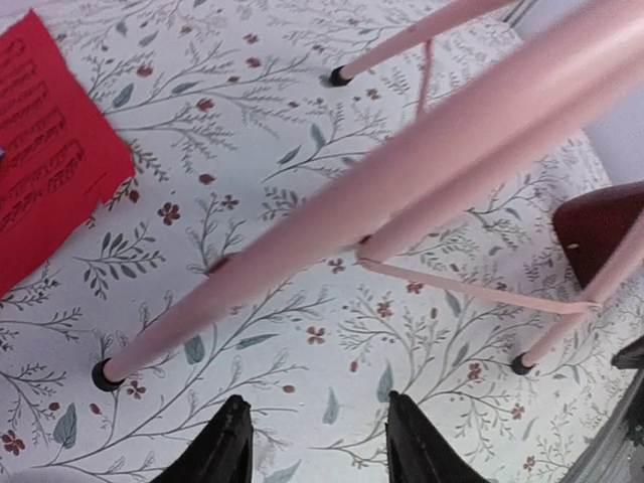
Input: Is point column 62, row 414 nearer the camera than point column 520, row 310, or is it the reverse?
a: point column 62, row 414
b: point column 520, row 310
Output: a
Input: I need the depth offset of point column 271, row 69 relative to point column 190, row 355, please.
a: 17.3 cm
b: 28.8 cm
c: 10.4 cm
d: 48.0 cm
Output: c
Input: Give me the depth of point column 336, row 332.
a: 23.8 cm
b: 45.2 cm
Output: a
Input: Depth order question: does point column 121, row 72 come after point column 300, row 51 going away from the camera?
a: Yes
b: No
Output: b
